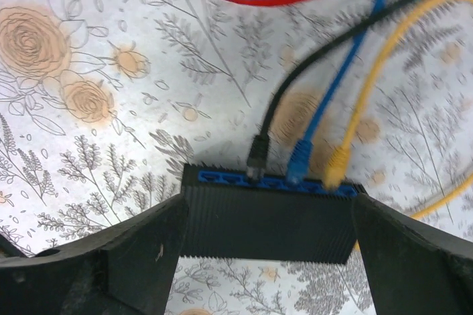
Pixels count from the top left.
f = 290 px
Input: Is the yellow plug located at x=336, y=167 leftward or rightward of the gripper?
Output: Right
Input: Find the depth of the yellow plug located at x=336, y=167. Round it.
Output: 21 centimeters
